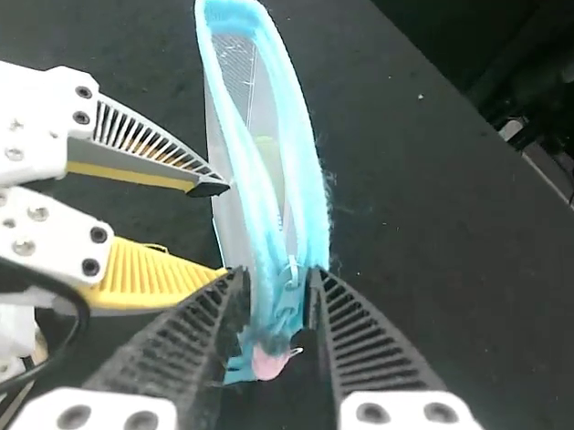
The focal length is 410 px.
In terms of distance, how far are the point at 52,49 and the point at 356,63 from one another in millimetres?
303

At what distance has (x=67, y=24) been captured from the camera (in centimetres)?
38.9

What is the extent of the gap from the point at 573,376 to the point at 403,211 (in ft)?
0.666

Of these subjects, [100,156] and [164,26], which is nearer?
[100,156]

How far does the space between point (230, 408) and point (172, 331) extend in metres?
0.225

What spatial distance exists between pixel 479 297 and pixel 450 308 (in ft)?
0.109

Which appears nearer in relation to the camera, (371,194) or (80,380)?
(80,380)

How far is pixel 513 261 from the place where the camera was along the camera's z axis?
400 mm

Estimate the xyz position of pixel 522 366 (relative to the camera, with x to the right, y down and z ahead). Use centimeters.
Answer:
(20.0, 12.9, 35.8)

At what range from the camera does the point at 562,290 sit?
0.399 metres

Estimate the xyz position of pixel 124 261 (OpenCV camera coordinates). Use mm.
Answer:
(-53, 15, 134)

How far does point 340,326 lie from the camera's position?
100 millimetres

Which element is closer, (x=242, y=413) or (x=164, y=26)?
(x=242, y=413)

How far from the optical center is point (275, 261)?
134 millimetres

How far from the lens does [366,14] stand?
0.496 metres

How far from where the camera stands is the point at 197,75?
0.401 metres

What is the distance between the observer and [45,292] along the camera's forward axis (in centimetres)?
11.9

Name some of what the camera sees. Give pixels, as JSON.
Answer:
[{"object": "pink tag", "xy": [266, 363]}]
